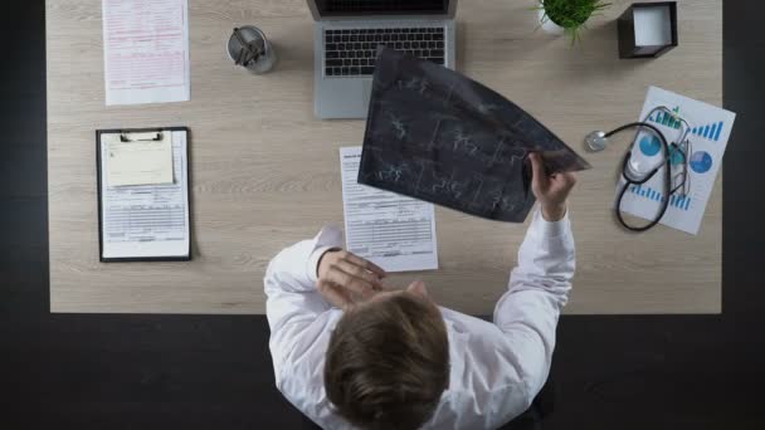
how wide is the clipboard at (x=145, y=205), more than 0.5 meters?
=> no
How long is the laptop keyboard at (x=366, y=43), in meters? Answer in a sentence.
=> End to end, the laptop keyboard at (x=366, y=43) spans about 0.27 meters.
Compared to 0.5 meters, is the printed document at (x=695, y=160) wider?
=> no
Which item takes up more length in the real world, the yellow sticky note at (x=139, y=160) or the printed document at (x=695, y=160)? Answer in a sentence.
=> In actual size, the bigger of the printed document at (x=695, y=160) and the yellow sticky note at (x=139, y=160) is the printed document.
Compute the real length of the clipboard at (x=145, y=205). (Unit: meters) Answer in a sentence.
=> Along its longest axis, the clipboard at (x=145, y=205) measures 0.32 meters.
